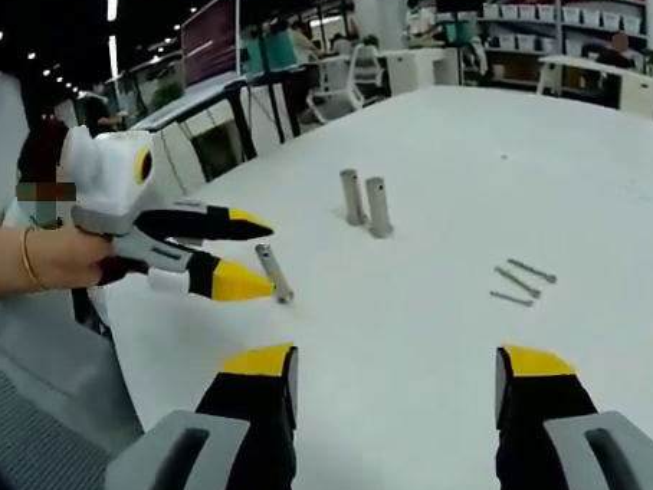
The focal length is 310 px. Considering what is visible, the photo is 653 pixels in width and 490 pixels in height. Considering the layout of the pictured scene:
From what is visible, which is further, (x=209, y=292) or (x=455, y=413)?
(x=209, y=292)

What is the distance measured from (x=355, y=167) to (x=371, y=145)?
10.0cm

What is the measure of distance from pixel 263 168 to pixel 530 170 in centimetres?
47.8

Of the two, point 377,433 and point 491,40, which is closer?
point 377,433

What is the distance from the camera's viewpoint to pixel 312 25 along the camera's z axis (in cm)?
492.4

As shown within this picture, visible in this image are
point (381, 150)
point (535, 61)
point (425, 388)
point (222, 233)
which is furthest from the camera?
point (535, 61)

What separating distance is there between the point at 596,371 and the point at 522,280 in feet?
0.36

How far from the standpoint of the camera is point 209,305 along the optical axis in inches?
11.96

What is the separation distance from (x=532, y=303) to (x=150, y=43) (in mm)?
5889

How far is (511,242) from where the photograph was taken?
27.1 centimetres

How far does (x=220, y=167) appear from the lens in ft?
7.72

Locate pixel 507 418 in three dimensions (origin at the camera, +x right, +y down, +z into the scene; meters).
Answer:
(0.051, 0.056, 0.070)

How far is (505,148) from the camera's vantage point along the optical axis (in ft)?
1.47

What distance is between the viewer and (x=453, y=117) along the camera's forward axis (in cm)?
63.1

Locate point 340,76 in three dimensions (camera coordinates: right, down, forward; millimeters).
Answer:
(76, -1487, 2420)

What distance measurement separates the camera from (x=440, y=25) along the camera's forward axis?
329.2 cm

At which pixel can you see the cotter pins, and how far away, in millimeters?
(519, 282), 228 millimeters

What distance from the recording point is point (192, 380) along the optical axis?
0.757 ft
